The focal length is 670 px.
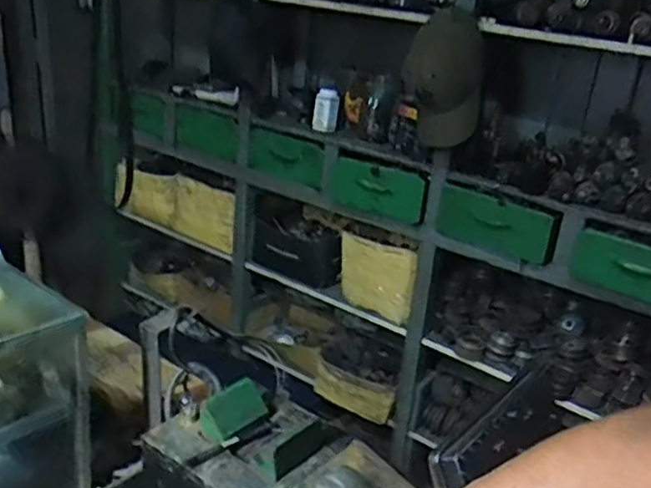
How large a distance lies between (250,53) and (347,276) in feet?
2.101

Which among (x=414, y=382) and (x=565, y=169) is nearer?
(x=565, y=169)

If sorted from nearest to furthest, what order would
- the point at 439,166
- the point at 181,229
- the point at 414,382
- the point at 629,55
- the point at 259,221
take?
1. the point at 629,55
2. the point at 439,166
3. the point at 414,382
4. the point at 259,221
5. the point at 181,229

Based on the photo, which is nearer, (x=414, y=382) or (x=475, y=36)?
(x=475, y=36)

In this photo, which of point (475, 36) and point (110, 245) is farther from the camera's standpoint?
point (110, 245)

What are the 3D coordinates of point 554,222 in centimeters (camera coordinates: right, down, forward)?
(46.6, -4.4, 133.7)

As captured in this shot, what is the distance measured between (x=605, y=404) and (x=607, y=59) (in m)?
0.719

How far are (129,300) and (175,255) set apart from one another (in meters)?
0.234

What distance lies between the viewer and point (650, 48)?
3.912 ft

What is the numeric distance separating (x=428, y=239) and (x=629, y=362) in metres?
0.515

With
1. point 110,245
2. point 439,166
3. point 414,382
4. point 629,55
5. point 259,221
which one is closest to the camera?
point 629,55

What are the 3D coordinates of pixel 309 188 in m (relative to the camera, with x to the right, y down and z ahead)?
(-0.040, -0.142, 1.721)

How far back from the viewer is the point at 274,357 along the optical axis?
1.985 m

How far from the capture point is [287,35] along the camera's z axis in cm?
192.7

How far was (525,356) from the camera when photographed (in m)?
1.543

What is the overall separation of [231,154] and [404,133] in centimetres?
57.1

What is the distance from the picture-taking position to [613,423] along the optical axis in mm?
333

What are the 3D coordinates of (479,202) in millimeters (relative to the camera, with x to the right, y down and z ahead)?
(335, -90, 1441)

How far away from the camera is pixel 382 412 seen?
1774 mm

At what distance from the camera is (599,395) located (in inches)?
56.92

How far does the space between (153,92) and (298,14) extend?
0.490 meters

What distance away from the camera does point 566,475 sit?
316 mm

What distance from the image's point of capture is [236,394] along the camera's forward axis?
2.780 ft
